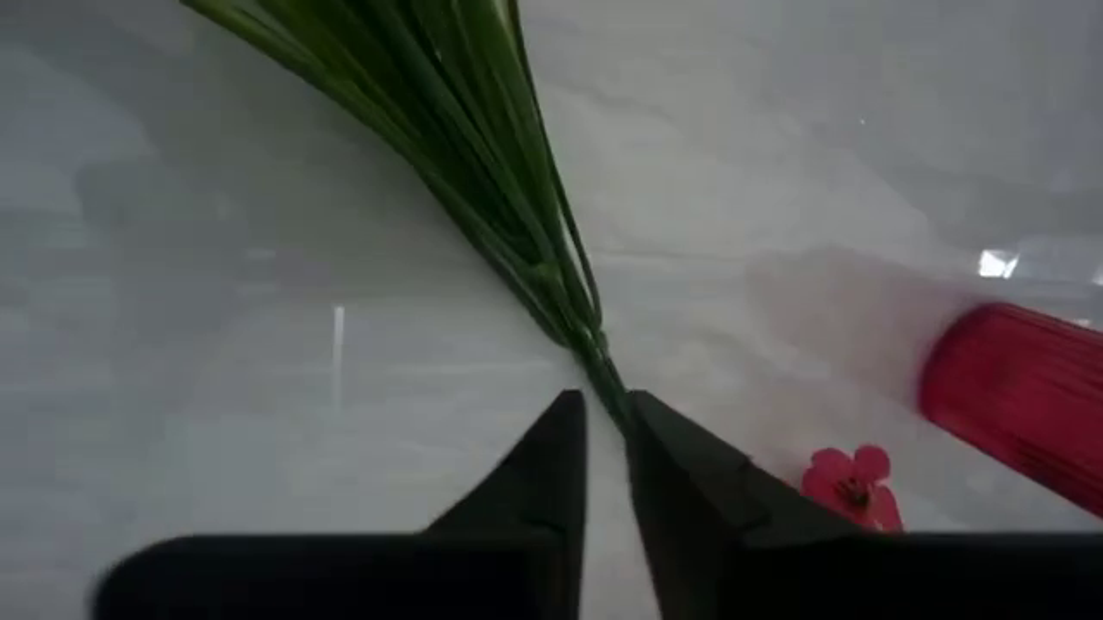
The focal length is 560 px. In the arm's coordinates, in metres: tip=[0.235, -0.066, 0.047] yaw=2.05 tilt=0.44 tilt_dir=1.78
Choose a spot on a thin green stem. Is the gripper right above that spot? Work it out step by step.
Thin green stem: pixel (595, 352)
Going straight down, the gripper lands at: (515, 310)
Gap right in the picture ~ 0.020 m
Gap up in the picture ~ -0.013 m
Picture right, in the arm's axes = (cos(yaw), sin(yaw)) = (cos(2.05), sin(2.05)) = (-0.461, 0.887)
Picture up, in the arm's axes = (-sin(yaw), cos(yaw)) = (-0.887, -0.461)
Move = gap right * picture right + gap up * picture up = 0.020 * (-0.461, 0.887) + (-0.013) * (-0.887, -0.461) = (0.002, 0.024) m
Goal = tip + move = (0.235, -0.066) + (0.002, 0.024) = (0.237, -0.042) m
Length of the move = sqrt(0.002**2 + 0.024**2) = 0.024 m
Lined up (within 0.02 m)? 0.024 >= 0.02, so no
